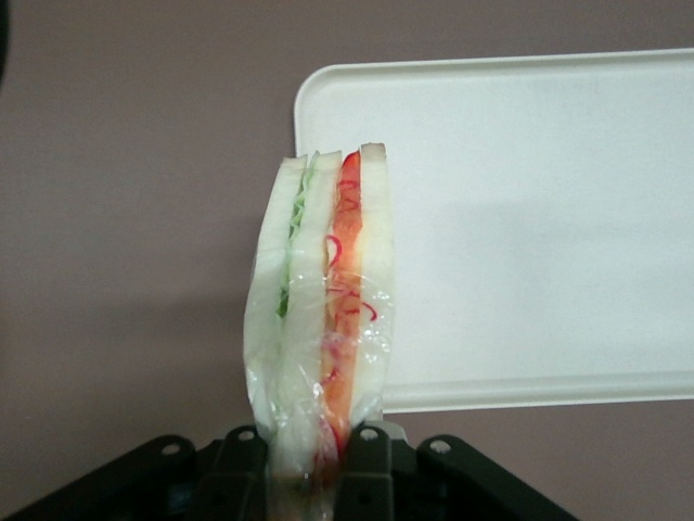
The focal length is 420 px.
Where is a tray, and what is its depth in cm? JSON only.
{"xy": [543, 170], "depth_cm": 32.6}
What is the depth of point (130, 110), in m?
0.324
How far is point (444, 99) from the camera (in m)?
0.321
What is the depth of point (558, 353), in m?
0.336
